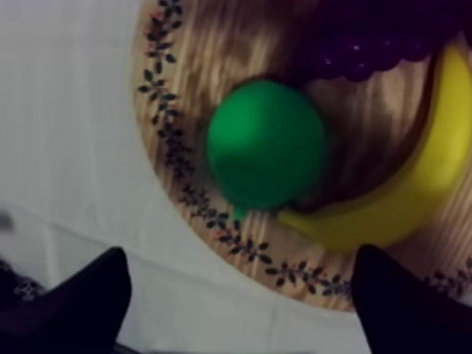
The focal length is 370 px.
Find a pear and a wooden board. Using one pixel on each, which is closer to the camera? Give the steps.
Pear: at (268, 143), depth: about 18.0 cm
Wooden board: at (211, 56), depth: about 22.7 cm
Comparison: 18.0 < 22.7
Answer: pear
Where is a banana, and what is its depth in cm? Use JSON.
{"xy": [419, 180], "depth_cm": 17.8}
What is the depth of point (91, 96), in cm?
26.8
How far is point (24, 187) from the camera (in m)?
0.32
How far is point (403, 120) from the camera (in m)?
0.20
